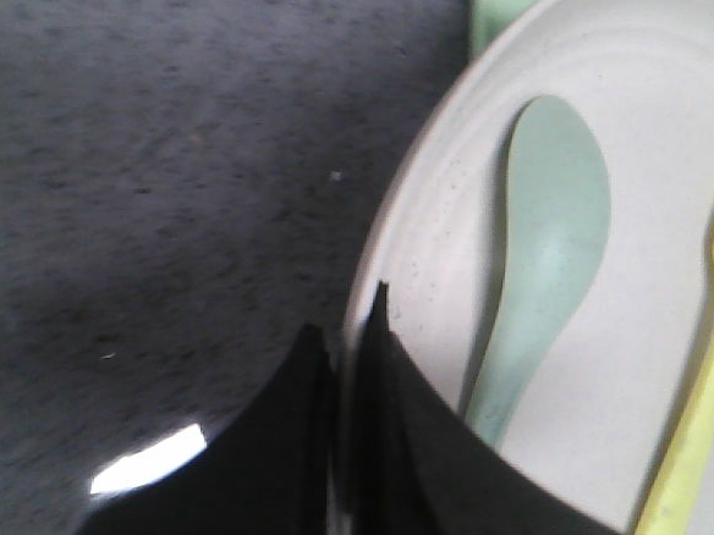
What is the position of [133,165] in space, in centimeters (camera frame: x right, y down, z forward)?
(-7.4, -3.4, 19.8)

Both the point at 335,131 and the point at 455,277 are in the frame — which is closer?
the point at 455,277

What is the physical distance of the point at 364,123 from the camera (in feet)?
0.767

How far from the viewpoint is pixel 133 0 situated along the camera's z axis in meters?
0.202

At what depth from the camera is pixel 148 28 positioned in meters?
0.203

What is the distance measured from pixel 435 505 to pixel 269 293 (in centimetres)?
15.5

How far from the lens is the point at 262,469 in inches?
2.78

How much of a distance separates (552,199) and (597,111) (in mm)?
31

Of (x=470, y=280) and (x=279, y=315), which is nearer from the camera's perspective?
(x=470, y=280)

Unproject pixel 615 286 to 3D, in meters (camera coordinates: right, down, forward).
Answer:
(0.079, 0.006, 0.186)

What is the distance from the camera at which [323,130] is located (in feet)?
0.743

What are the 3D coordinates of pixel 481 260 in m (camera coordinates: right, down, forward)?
(0.033, -0.002, 0.159)

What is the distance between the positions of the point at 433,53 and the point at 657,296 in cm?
13.0

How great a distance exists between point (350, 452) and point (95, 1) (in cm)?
17.1

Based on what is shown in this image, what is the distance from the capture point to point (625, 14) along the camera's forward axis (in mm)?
161

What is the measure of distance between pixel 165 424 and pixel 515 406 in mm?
110

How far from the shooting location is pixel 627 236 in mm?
185

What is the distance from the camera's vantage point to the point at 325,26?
0.230m

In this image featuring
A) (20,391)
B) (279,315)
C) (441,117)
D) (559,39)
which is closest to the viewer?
(441,117)

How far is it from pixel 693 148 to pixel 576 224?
57 millimetres

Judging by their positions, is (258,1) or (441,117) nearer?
(441,117)

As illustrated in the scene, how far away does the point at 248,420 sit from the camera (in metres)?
0.085

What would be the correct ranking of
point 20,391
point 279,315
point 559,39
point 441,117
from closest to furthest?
point 441,117
point 559,39
point 20,391
point 279,315
